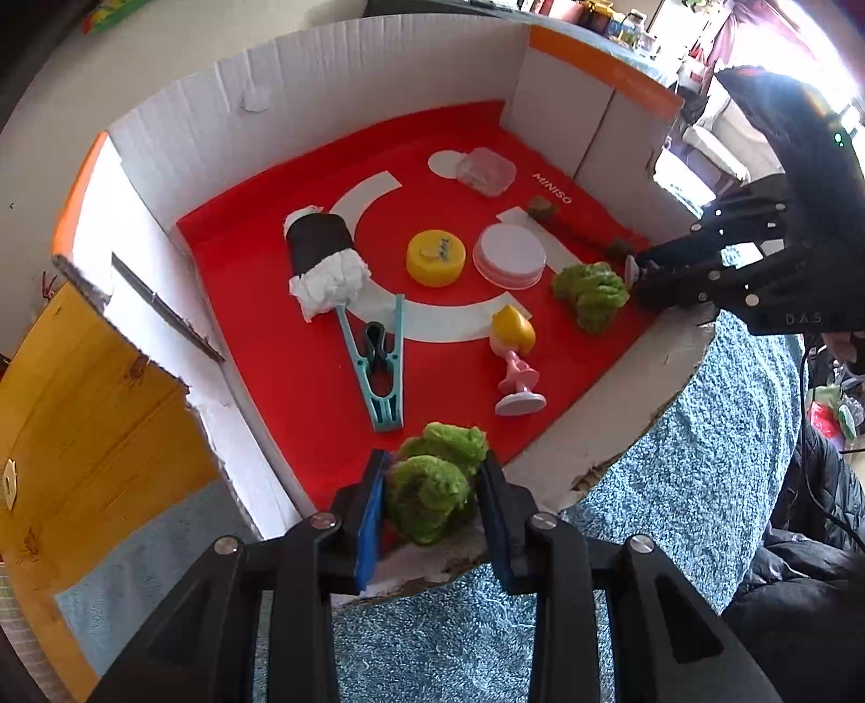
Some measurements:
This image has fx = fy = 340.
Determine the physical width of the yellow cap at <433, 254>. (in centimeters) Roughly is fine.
3 cm.
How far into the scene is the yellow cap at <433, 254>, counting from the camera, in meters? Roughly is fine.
0.16 m.
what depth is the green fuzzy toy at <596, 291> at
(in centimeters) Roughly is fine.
15 cm.
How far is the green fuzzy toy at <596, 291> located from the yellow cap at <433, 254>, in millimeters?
81 mm.
